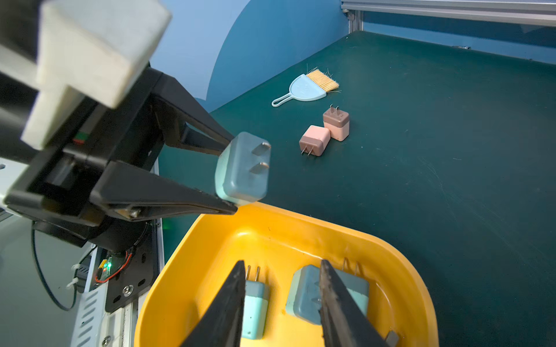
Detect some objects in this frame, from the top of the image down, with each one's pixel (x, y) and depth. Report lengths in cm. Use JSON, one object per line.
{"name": "yellow bristle brush", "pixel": [315, 85], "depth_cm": 49.6}
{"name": "light blue dustpan", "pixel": [302, 88], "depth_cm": 50.9}
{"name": "pink power adapter", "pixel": [337, 121], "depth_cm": 33.1}
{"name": "pink power adapter", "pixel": [314, 141], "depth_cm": 33.9}
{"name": "yellow plastic bin", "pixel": [281, 242], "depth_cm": 26.5}

